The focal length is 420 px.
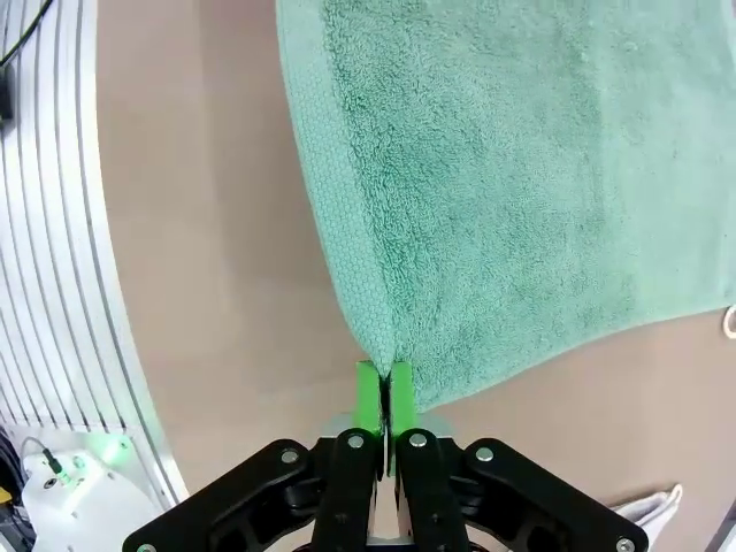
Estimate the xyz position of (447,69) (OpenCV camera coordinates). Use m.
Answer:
(0.037, -0.100, 0.178)

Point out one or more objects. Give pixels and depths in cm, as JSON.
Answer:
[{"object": "green towel", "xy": [518, 173], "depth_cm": 19.7}]

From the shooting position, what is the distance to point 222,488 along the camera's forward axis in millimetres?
83

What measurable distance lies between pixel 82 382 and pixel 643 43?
23.22 inches

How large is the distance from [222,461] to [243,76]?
23.8 cm

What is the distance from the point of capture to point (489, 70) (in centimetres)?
18.1

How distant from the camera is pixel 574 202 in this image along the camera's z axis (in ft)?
0.672

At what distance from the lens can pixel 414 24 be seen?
0.170 metres

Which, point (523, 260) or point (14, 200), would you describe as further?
point (14, 200)

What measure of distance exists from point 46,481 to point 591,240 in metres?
0.621

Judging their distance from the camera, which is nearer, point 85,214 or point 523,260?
point 523,260

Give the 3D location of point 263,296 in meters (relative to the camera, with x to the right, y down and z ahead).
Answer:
(-0.058, 0.008, 0.224)

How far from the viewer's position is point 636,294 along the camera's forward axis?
0.232m

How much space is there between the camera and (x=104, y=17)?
17.5cm

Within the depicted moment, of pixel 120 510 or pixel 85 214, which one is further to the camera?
pixel 120 510

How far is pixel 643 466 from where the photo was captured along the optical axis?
0.916 feet

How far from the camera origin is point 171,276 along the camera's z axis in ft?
0.718

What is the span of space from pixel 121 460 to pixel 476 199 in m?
0.473
